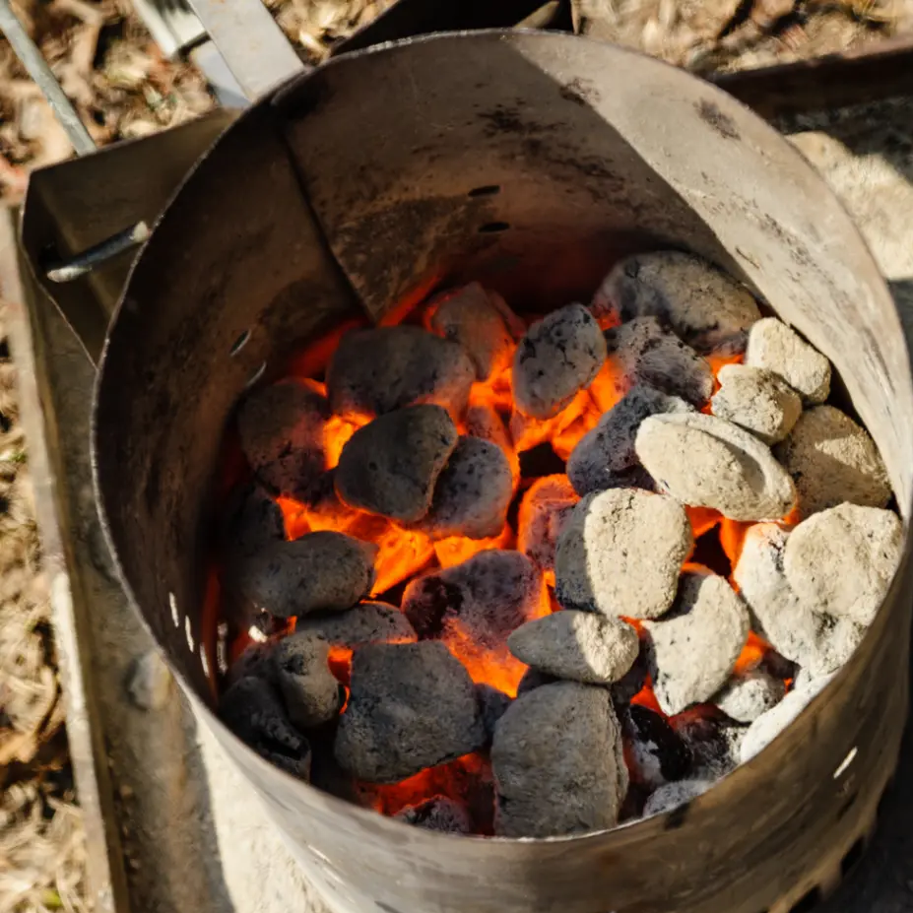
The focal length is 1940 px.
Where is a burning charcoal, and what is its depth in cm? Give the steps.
Position in the image: (677, 293)
Endpoints: (602, 284), (757, 307)
Span in the image = √((757 − 602)² + (307 − 284)²) = 157 px
Physical span ≈ 4.7 cm
Depth = focal length × physical span / span in the image = 1940 × 4.7 / 157 = 58.1 cm
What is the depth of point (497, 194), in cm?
57.9
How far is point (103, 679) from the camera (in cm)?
61.9
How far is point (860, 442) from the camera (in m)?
0.55
